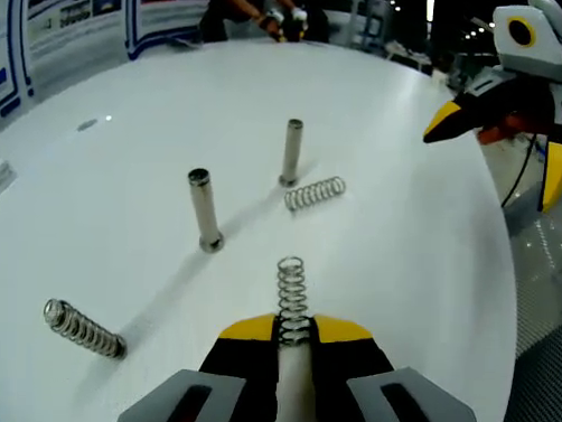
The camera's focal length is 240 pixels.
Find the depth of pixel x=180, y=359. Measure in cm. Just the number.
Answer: 9.9
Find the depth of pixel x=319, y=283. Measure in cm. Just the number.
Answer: 14.0
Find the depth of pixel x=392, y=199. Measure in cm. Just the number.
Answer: 20.3
